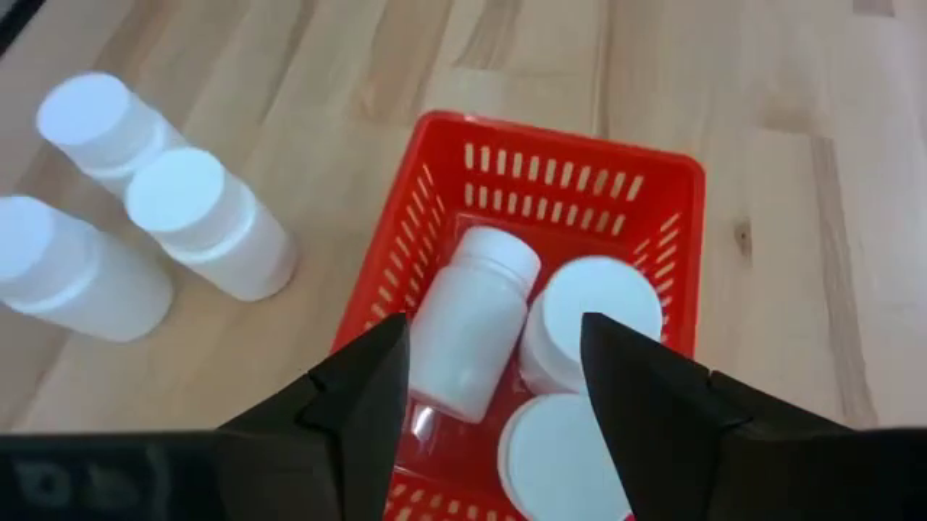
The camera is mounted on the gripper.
Input: Can you confirm the jaws are lined up with the red basket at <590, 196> to within 20 millimeters? Return JSON.
Output: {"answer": false}
Input: Does the bottle at <78, 281> lie on the left-hand or right-hand side of the gripper? Return JSON.
Output: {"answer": "left"}
Input: if the hand moves 42 millimeters straight ahead, does it still fall short of the round white cap at <490, 245>
Return JSON.
Output: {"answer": true}
Input: What's the forward offset of the red basket from the fingertips along the tool axis (millimetres)? Return JSON.
Output: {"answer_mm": 107}
